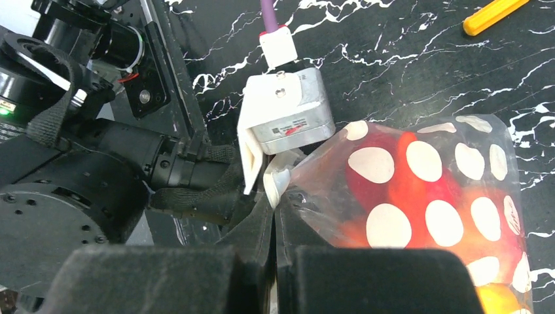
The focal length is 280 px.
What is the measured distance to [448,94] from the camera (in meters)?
0.281

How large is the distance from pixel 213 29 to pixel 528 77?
353 millimetres

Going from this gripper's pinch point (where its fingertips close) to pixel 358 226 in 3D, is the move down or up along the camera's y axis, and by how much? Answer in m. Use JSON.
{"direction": "down", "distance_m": 0.021}

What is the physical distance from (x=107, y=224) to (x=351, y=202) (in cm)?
12.7

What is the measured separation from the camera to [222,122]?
37.8 cm

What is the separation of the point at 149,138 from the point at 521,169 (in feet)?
1.054

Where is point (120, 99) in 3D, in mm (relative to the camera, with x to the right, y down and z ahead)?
(-248, -96, 444)

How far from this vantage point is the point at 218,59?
378mm

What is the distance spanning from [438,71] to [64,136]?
31.7 cm

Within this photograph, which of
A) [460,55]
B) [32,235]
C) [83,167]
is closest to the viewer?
[32,235]

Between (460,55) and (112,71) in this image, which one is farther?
(112,71)

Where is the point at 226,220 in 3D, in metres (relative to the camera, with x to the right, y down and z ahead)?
(-0.036, 0.042, 0.195)

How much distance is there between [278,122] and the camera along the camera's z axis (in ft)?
0.475

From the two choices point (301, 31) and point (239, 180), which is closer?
point (239, 180)

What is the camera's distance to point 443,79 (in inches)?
11.09

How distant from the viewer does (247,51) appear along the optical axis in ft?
1.186

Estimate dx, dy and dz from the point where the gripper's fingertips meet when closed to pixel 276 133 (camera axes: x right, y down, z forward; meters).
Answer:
(0.001, -0.033, 0.001)

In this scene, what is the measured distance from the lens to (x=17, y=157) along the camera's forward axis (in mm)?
128

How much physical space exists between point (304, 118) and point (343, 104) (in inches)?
7.50

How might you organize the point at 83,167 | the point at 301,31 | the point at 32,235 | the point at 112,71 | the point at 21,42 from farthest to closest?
the point at 112,71
the point at 301,31
the point at 21,42
the point at 83,167
the point at 32,235

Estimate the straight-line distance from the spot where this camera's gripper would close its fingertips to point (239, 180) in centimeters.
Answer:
4.8

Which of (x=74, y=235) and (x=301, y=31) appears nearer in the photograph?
(x=74, y=235)

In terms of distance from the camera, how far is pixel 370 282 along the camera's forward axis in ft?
0.105

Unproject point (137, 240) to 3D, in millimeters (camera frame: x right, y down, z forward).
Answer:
(-220, 126, 440)

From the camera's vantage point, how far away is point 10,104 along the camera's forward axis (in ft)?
0.514

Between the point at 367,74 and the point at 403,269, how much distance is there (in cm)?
30.6

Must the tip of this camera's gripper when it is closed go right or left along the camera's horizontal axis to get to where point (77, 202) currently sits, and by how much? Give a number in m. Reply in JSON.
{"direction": "left", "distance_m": 0.081}
